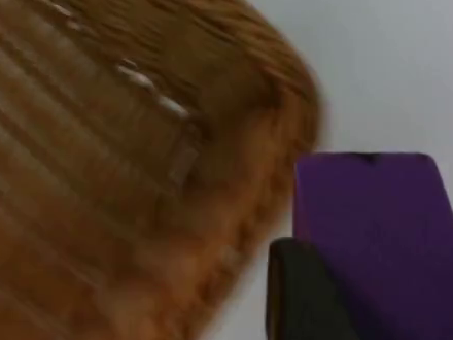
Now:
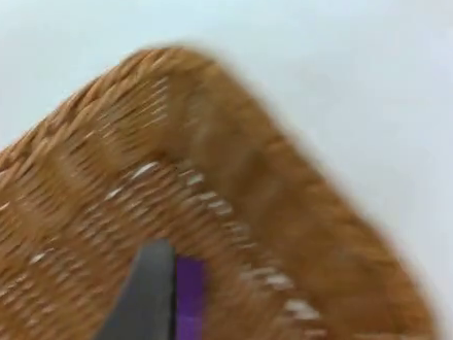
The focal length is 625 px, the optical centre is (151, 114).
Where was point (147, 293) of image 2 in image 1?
on the gripper
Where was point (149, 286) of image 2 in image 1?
on the gripper
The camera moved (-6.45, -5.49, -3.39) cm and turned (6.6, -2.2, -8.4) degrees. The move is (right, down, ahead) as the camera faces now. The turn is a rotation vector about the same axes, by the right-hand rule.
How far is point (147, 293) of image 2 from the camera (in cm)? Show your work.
Match in image 1: it moves with the camera, so can't triangulate
Depth by eye ≈ 9.3 cm
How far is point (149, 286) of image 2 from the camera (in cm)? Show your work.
Match in image 1: it moves with the camera, so can't triangulate
Depth by eye ≈ 9.5 cm
